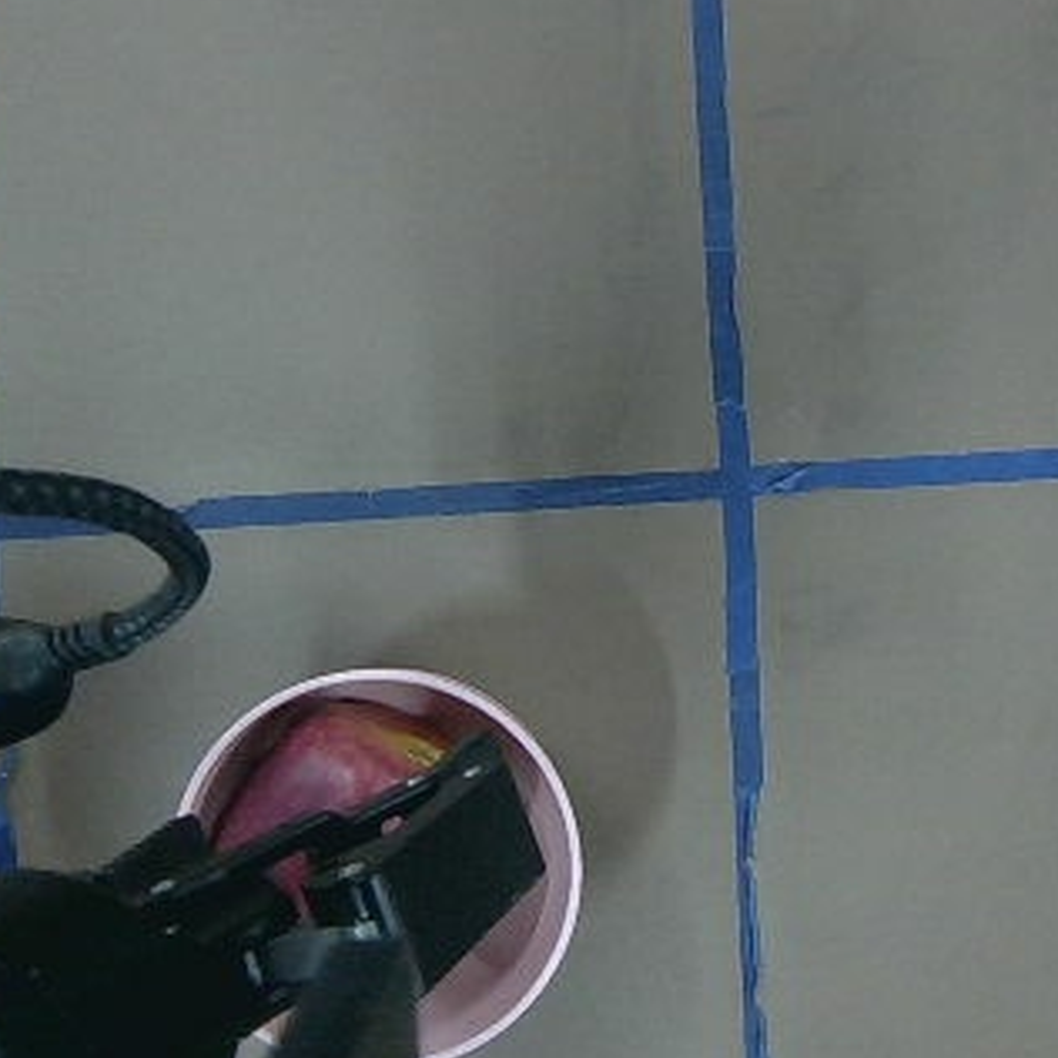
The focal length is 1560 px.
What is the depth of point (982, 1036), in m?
0.520
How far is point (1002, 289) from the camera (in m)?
0.508
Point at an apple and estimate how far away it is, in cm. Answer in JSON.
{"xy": [343, 751], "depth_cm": 46.7}
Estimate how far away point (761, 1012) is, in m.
0.517
